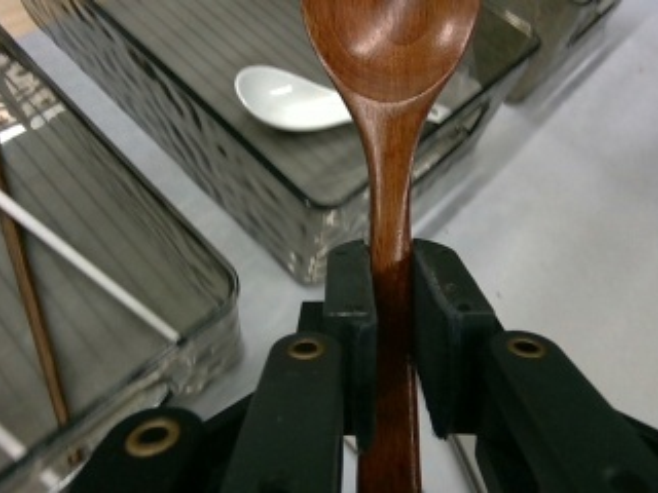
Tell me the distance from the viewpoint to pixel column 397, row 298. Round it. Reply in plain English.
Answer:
The camera is separated from pixel column 397, row 298 by 4 inches.
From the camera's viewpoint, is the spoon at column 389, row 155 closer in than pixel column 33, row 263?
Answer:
Yes
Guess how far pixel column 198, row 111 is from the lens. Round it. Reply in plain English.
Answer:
Pixel column 198, row 111 lies at roughly 7 inches from the camera.
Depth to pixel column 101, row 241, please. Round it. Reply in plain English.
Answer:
From where the picture was taken, pixel column 101, row 241 is about 9 inches away.
